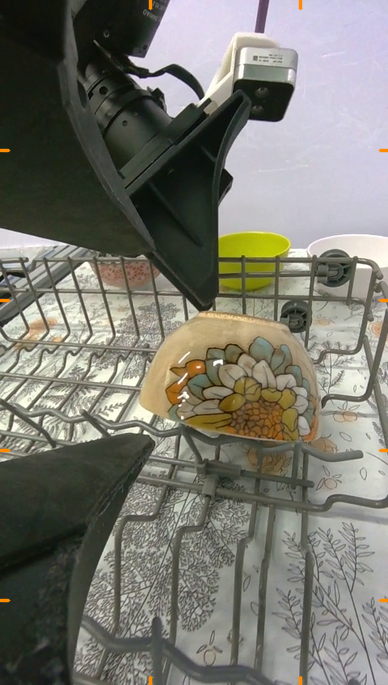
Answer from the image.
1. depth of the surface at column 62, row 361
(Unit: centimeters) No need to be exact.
37 centimeters
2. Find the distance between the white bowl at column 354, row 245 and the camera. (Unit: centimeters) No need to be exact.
44 centimeters
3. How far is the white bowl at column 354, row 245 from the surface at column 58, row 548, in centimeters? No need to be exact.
47 centimeters
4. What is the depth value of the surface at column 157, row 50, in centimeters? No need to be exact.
51 centimeters
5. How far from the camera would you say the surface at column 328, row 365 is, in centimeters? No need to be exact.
32 centimeters
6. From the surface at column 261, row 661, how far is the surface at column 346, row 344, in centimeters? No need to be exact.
26 centimeters
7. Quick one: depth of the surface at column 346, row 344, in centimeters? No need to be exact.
34 centimeters
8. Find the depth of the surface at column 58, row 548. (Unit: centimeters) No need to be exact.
6 centimeters
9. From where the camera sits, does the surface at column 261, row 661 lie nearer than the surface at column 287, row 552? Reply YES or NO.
YES
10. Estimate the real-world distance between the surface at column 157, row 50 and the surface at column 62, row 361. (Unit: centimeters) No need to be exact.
48 centimeters
